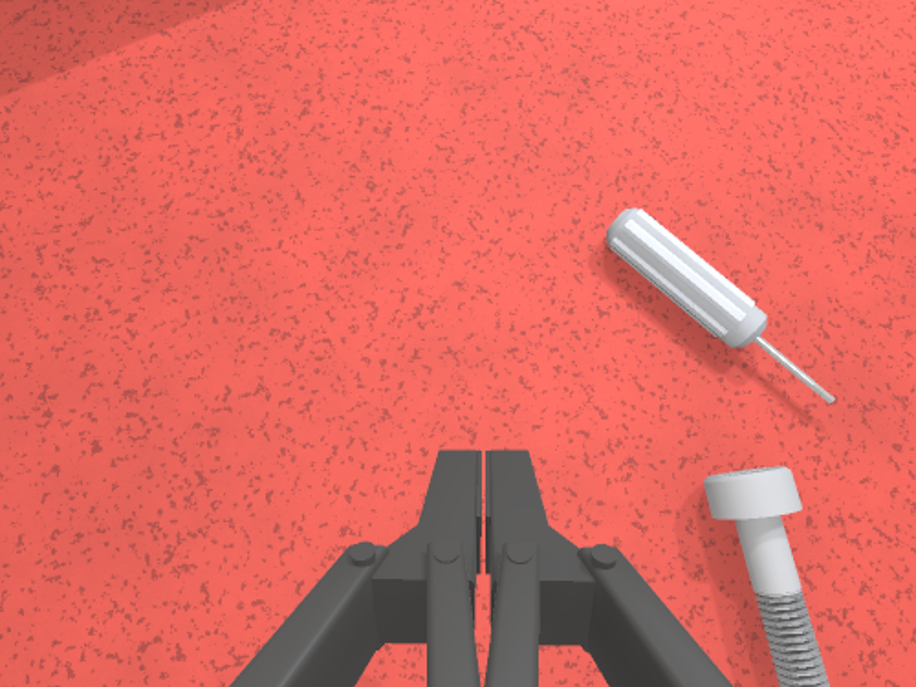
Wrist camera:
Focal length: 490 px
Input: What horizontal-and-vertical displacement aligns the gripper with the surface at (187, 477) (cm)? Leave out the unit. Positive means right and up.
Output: [-11.5, -4.1]
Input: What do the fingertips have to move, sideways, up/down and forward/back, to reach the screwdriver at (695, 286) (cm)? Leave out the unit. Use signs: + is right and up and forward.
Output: [8.7, 2.4, 9.5]
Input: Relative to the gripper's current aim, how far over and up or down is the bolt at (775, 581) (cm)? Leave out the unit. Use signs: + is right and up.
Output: [10.2, -6.2]
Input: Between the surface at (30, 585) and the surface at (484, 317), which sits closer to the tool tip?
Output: surface at (484, 317)
